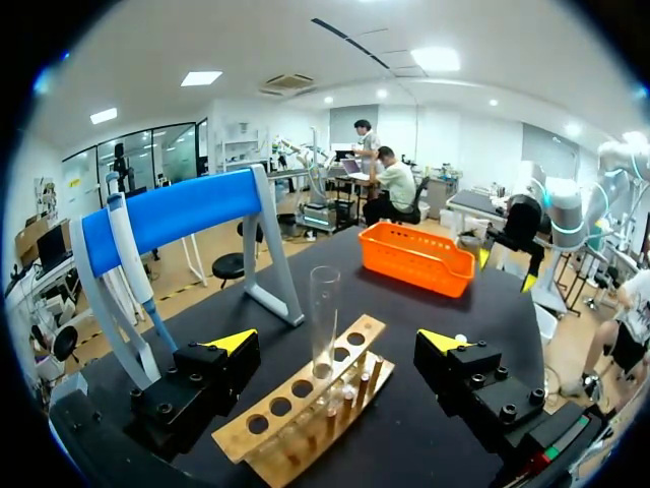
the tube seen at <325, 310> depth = 15 cm
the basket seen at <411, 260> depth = 46 cm
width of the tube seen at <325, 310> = 2 cm
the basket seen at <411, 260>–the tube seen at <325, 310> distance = 36 cm
